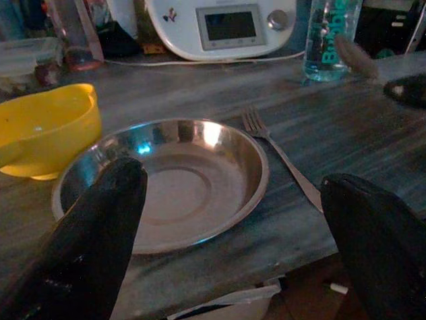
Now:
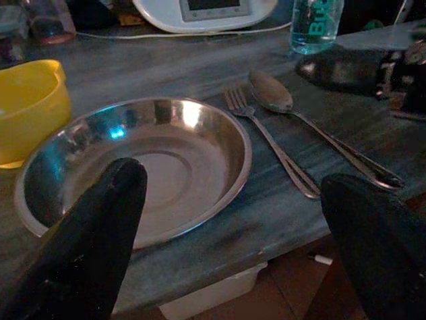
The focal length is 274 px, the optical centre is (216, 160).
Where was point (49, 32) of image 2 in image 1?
[80, 60]
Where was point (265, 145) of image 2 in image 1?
[281, 165]
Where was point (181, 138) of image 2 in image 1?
[202, 155]
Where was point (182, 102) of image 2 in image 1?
[203, 123]
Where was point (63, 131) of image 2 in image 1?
[96, 146]
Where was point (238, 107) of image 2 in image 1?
[255, 128]
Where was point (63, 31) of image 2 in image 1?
[92, 59]
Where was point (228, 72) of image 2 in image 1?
[245, 97]
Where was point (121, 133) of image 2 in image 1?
[147, 149]
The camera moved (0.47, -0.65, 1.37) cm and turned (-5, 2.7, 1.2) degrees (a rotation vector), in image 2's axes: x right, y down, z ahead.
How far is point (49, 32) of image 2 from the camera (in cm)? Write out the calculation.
Match in image 1: (80, 60)
Lens distortion: small
With the camera's turn undone = (80, 60) rotated by (5, -2.7, -1.2) degrees = (56, 32)
Parallax in x = 56 − 49 = 7 px, too small to triangulate
Depth ≈ 47.7 cm
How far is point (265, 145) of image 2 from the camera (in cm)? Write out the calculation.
Match in image 1: (281, 165)
Lens distortion: small
With the camera's turn undone = (281, 165) rotated by (5, -2.7, -1.2) degrees = (267, 140)
Parallax in y = 140 − 145 = -5 px, too small to triangulate
Depth ≈ 23.9 cm
